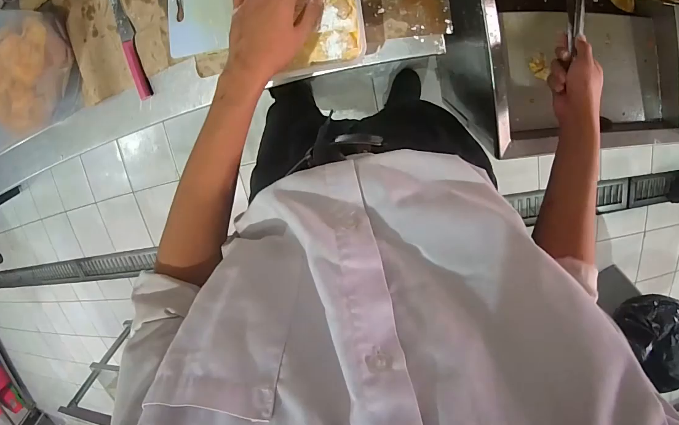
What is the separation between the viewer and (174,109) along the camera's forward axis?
55.9cm

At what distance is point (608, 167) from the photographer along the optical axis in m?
1.241

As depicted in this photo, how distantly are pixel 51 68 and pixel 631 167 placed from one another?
183.0 centimetres

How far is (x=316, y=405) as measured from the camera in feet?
0.582

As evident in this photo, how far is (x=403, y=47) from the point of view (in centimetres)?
47.6

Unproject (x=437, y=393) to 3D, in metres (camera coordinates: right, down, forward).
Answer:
(0.049, 0.093, 0.172)

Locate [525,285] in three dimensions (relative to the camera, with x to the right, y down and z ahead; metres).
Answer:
(0.114, 0.045, 0.211)

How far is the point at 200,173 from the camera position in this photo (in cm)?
36.7

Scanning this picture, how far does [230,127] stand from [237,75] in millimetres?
59

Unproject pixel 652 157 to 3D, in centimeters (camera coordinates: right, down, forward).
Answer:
(134.2, -24.8, 120.5)

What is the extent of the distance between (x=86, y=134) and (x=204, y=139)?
41.8 centimetres

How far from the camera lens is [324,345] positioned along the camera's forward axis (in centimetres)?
20.8

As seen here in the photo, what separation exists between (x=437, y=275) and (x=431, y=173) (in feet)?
0.301

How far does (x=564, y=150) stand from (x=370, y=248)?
31.7 cm

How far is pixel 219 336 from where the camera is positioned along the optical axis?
0.220 meters

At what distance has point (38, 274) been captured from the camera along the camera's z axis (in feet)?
6.230

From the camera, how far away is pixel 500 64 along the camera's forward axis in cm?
47.1
